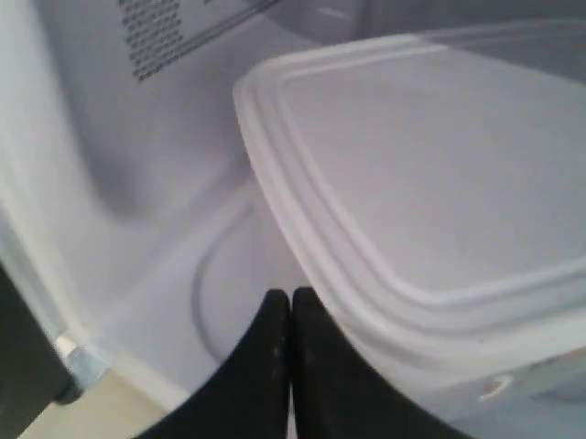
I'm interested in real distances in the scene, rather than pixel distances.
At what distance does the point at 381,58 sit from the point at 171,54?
96mm

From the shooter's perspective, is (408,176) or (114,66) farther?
(114,66)

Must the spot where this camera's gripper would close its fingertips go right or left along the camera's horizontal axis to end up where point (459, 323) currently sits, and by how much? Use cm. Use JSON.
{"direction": "right", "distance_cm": 3.8}

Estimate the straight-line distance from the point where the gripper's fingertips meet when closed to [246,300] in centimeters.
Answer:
6.7

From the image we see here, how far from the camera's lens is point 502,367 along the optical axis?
98 millimetres

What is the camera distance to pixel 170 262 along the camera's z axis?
0.639 ft

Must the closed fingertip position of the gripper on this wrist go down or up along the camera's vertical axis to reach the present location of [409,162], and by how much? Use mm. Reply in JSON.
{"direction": "up", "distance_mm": 44}

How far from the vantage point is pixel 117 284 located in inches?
6.95

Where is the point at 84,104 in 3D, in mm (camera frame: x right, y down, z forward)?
(-67, -31, 148)

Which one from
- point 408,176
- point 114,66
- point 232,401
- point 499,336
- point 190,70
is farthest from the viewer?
point 190,70

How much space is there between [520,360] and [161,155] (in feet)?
0.518

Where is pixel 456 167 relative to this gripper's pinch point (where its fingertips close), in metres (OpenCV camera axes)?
(0.051, -0.042, 0.018)

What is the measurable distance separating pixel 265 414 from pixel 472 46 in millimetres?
180

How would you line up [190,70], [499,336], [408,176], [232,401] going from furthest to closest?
[190,70] > [408,176] > [499,336] > [232,401]

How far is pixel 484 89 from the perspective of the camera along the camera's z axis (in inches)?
6.66

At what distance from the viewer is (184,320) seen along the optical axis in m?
0.179

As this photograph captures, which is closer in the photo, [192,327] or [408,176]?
[408,176]

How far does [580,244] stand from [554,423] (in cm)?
7.1

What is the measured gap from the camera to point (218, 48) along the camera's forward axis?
23.8 centimetres

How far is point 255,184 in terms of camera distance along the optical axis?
0.759 feet

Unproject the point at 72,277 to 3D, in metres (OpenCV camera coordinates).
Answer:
(-0.076, 0.027, 0.158)

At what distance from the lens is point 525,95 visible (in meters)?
0.166

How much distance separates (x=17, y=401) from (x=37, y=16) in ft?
0.454

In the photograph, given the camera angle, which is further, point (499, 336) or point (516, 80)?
point (516, 80)

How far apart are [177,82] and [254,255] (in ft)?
0.296

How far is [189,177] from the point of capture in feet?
0.696

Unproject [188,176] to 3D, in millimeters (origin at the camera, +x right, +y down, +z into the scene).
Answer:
(-48, -11, 212)
